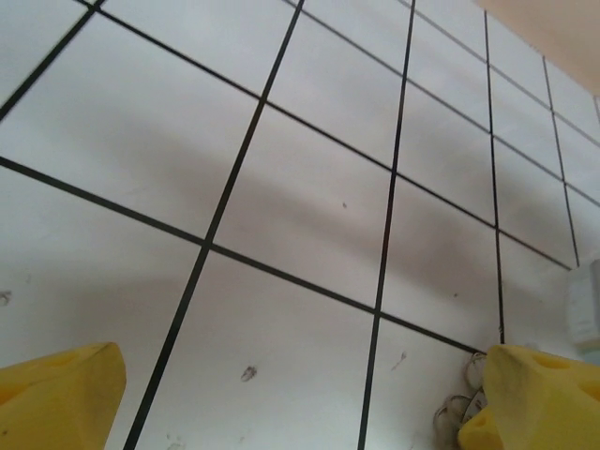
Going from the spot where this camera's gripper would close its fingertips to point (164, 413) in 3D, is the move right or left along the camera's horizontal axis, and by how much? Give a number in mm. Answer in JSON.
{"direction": "left", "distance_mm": 53}

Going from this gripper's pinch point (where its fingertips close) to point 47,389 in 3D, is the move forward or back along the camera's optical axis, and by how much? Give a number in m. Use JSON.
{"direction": "back", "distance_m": 0.025}

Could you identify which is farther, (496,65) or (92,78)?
(496,65)

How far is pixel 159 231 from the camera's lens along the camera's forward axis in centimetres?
16.8

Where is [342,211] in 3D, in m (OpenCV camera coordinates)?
(0.026, -0.009, 0.220)

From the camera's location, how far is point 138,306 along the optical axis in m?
0.153

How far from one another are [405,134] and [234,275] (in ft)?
0.568

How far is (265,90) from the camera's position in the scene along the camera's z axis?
22.8cm

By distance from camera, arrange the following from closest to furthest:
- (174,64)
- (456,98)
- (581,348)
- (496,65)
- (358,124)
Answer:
(174,64), (358,124), (581,348), (456,98), (496,65)

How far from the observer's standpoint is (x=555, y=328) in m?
0.271

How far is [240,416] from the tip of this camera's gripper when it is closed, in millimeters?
80

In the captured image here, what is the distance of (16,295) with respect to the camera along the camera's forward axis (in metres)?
0.136

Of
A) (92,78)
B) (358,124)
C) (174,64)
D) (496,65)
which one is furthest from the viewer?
(496,65)

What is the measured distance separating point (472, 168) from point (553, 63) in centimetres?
29.5

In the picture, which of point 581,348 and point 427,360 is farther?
point 581,348

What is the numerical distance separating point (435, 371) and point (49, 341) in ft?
0.618

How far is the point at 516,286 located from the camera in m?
0.268

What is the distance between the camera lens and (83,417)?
0.257 ft

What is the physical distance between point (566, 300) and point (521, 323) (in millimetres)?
66

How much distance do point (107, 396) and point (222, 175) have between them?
0.410ft

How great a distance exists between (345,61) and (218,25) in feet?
0.313

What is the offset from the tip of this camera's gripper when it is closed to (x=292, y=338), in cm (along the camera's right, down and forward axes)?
(-0.4, 1.9, 8.4)

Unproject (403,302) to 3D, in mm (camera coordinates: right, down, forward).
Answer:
(61, 44, 216)

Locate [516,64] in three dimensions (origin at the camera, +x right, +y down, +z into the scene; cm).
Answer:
(24.4, -18.2, 41.1)

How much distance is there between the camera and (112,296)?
150mm

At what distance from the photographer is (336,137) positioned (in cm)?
24.0

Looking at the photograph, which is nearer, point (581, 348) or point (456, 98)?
point (581, 348)
